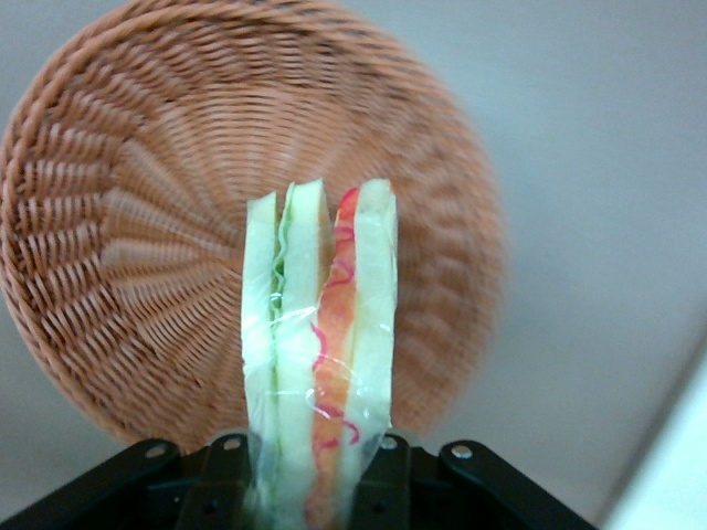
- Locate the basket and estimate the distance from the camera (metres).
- (120, 254), 0.288 metres
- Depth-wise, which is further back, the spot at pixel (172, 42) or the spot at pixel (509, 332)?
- The spot at pixel (509, 332).
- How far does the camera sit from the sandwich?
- Approx. 0.119 metres.
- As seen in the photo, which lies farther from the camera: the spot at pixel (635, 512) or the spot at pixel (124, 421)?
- The spot at pixel (635, 512).
